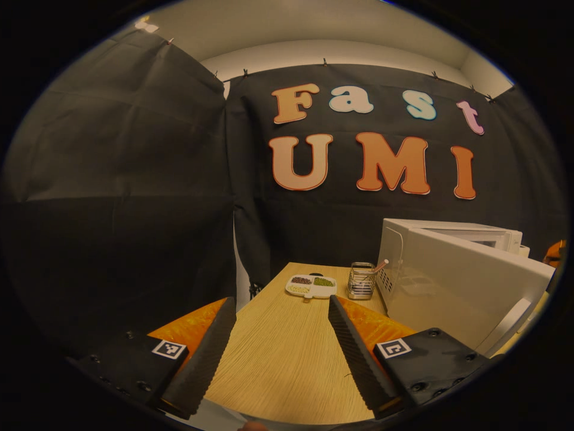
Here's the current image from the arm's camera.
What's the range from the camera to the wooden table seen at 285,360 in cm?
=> 24.4 centimetres
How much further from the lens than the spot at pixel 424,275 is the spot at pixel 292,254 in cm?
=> 73.6 centimetres
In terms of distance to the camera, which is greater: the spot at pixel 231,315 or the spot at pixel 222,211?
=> the spot at pixel 222,211
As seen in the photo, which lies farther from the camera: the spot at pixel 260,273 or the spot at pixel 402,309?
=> the spot at pixel 260,273
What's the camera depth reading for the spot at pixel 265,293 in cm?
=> 52.9 centimetres
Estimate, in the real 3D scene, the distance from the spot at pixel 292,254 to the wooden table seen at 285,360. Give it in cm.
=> 76.2 centimetres
